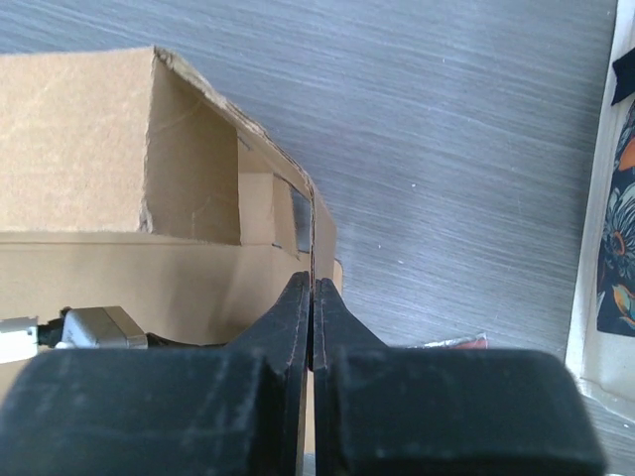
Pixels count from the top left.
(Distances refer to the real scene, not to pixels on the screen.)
The Euclidean distance from point (477, 325) to point (440, 319) measures 32 mm.
Measured from the camera, point (394, 106) is 322 mm away.
By my estimate, point (574, 292) is 319 mm from the camera.
The scene depth at point (440, 319) is 320 mm.
Point (297, 108) lies at a distance from point (574, 292) of about 276 mm.
Point (297, 108) is at a depth of 322 mm.
distance from point (433, 46) to point (63, 36) is roughly 310 mm
Relative to the camera, point (433, 46) sits at a depth of 321 mm.
